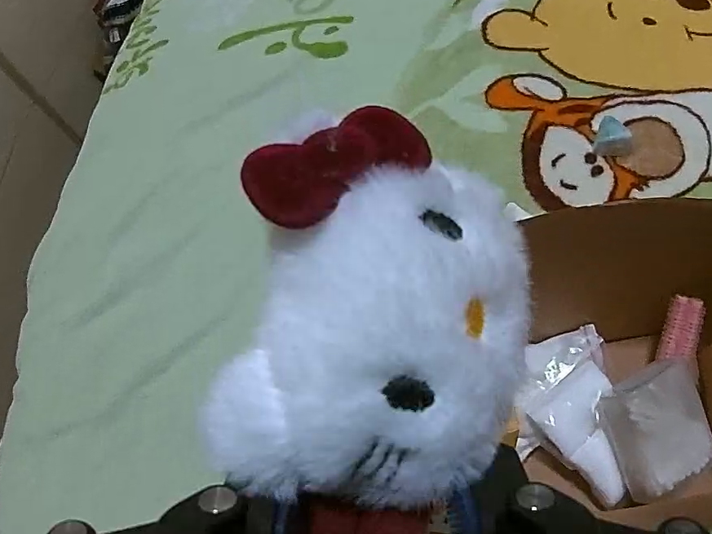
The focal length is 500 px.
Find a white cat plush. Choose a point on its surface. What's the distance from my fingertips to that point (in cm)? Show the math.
Where the fingertips would meet: at (375, 405), depth ≈ 13.1 cm
White cat plush: at (378, 377), depth ≈ 7.5 cm
Ahead = object depth - fingertip depth = 7.5 - 13.1 = -5.6 cm
Right of the fingertips ≈ 0.1 cm
Down from the fingertips ≈ -1.9 cm
Distance = sqrt(ahead^2 + right^2 + down^2) = sqrt((-5.6)^2 + 0.1^2 + (-1.9)^2) = 5.9 cm
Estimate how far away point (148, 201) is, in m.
0.516
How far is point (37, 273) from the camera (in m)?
0.510
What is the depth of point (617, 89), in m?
0.451
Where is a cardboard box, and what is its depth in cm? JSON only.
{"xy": [609, 267], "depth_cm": 28.7}
